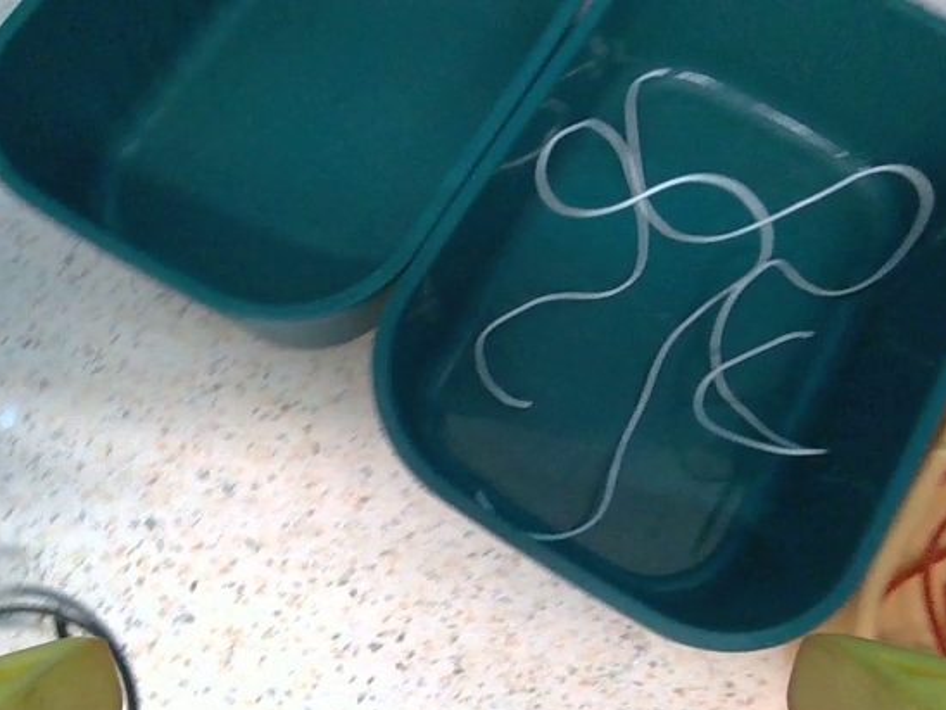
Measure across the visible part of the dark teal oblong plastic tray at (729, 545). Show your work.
Real span ≈ 16.4 cm
Edge pixels: (492, 150), (945, 409)
Span in pixels = sqrt((945 - 492)^2 + (409 - 150)^2) = 522 px
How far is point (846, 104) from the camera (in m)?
0.278
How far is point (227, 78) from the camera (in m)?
0.297
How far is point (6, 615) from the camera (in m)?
0.247
